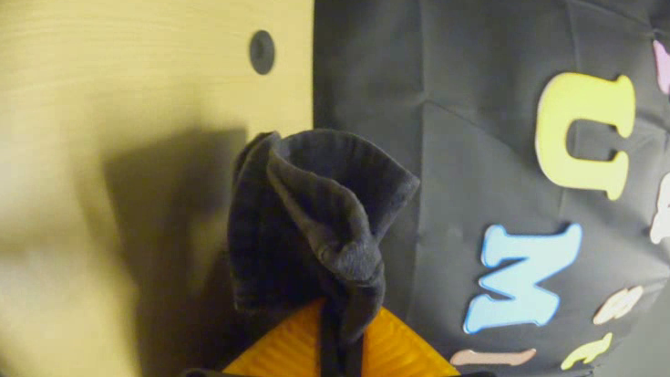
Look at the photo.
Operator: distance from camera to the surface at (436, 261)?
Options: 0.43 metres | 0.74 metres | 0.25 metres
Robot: 0.74 metres
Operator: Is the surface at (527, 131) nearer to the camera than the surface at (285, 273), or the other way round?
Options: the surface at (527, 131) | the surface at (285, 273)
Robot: the surface at (285, 273)
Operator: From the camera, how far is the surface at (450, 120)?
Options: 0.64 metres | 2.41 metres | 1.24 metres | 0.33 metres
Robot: 0.64 metres
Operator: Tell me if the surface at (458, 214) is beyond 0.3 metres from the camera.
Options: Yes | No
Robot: Yes
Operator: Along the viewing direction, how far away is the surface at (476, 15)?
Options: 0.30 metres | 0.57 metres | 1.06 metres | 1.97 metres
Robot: 0.57 metres
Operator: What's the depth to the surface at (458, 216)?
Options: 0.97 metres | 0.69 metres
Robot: 0.69 metres
